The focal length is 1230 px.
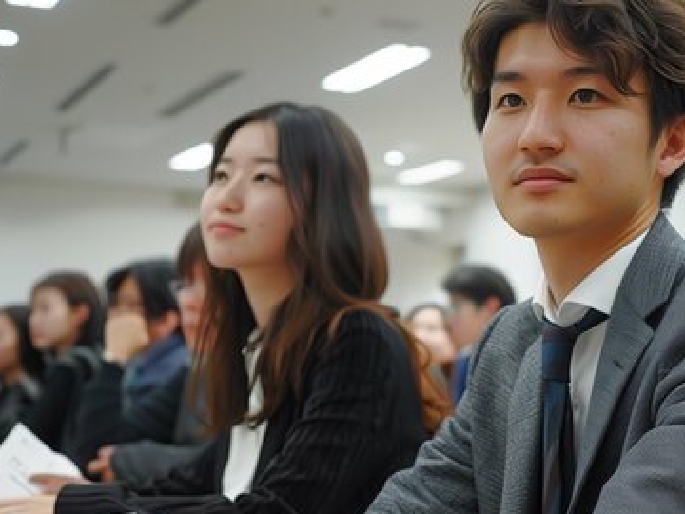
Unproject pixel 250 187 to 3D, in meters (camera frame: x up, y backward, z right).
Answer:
(0.12, -2.20, -0.16)

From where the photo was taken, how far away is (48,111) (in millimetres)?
10559

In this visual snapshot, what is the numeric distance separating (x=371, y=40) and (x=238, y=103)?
7.48 ft

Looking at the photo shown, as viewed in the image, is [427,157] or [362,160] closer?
[362,160]

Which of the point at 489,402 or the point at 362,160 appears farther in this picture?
the point at 362,160

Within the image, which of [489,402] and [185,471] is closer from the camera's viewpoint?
[489,402]

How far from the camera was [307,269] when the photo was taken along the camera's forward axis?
2168 millimetres

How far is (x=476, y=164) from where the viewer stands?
12829mm

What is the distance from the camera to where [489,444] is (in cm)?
143

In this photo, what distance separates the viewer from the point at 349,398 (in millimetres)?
1989

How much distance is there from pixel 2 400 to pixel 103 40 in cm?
357

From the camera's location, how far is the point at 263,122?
7.38 feet

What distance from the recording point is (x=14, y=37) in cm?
813

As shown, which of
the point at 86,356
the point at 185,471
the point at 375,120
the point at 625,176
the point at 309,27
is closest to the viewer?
the point at 625,176

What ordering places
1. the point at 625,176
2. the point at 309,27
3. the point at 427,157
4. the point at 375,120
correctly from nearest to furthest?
the point at 625,176 < the point at 309,27 < the point at 375,120 < the point at 427,157

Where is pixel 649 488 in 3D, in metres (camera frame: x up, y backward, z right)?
(-0.19, -0.97, 0.25)

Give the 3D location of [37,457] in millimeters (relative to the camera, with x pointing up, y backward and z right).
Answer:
(-418, -2582, -635)

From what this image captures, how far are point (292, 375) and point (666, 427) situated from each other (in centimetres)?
114

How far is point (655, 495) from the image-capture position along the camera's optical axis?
3.16ft

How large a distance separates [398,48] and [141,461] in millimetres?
5721

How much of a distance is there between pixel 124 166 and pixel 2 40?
515cm

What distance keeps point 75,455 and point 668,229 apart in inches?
110

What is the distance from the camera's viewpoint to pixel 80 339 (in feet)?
16.7
